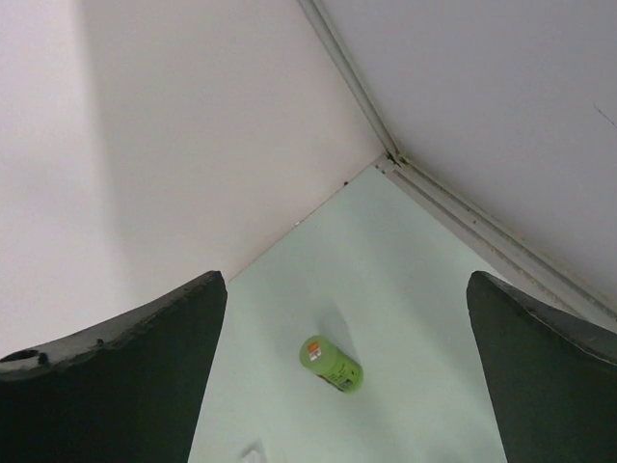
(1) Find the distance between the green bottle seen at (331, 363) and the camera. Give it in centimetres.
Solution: 57.1 centimetres.
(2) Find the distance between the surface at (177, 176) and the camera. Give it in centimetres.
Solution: 83.7 centimetres.
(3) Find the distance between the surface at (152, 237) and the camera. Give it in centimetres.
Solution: 88.1 centimetres.
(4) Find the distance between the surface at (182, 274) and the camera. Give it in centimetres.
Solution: 93.8 centimetres.
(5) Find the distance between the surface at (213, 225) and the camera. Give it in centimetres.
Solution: 91.3 centimetres.
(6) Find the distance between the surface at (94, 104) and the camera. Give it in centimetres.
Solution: 73.0 centimetres.
